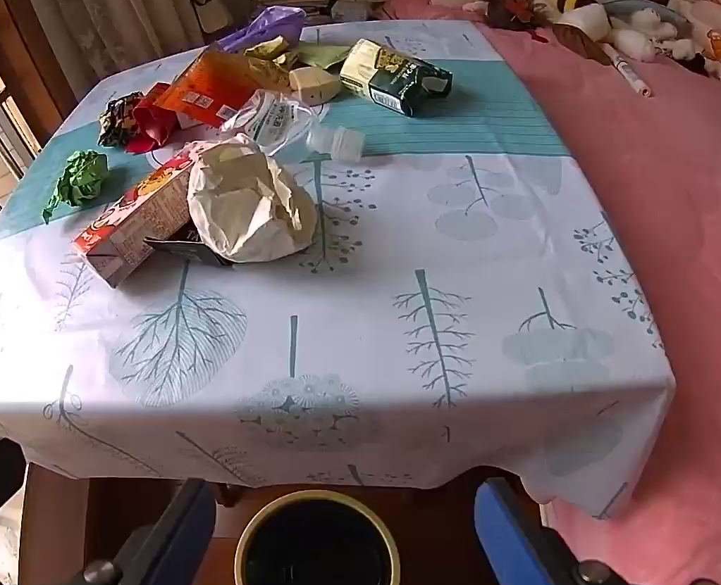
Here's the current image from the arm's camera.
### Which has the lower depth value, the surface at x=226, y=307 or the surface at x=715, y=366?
the surface at x=226, y=307

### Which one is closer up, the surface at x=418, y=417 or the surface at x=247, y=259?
the surface at x=418, y=417

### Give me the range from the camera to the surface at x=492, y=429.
9.9 inches

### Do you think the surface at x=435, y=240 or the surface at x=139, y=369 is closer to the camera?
the surface at x=139, y=369

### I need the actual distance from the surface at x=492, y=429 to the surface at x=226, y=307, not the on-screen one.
7.4 inches

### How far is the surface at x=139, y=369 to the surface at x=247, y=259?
4.0 inches

